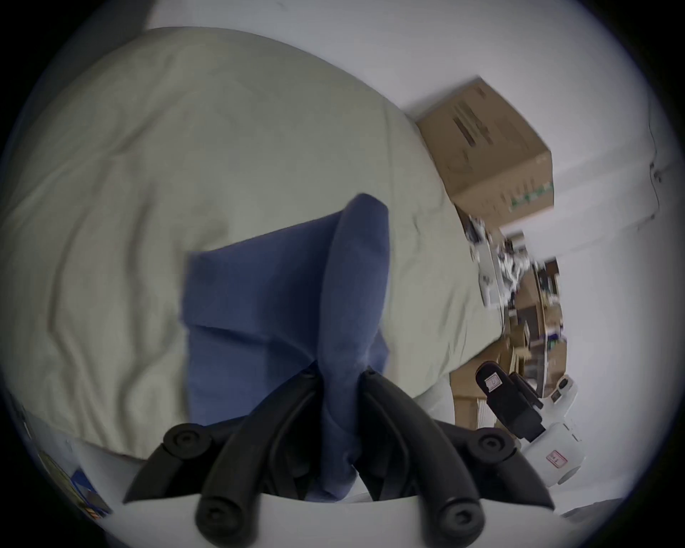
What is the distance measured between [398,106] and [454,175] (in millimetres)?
530

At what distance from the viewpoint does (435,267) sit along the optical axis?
482 mm

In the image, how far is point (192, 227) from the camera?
18.0cm

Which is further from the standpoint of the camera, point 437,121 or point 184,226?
point 437,121

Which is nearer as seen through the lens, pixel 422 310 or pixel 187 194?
pixel 187 194

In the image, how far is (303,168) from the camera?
0.302 metres

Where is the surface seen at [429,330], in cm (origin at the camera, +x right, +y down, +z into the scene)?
(18.1, 11.8, 39.2)

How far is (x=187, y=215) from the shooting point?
0.585ft

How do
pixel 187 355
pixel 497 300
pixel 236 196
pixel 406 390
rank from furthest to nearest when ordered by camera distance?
pixel 497 300
pixel 406 390
pixel 236 196
pixel 187 355

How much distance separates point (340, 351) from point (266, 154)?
31.0 centimetres

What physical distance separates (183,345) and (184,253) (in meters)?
0.094

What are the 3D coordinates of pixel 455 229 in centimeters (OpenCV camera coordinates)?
(42.9, -17.3, 68.3)

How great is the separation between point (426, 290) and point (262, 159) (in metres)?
0.405

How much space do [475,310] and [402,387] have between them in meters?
0.480

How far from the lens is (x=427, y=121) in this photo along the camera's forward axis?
2.685 feet

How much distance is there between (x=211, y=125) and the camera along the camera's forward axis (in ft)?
0.701

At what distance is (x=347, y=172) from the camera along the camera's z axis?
0.369 metres

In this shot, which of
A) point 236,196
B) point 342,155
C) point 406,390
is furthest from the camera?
point 342,155

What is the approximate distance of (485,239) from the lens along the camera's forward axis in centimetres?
83.1

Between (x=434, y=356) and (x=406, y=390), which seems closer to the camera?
(x=406, y=390)

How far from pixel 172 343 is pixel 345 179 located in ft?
1.206

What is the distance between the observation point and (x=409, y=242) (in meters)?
0.429

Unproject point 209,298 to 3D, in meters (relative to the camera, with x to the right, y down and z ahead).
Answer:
(-0.126, 0.023, 0.165)
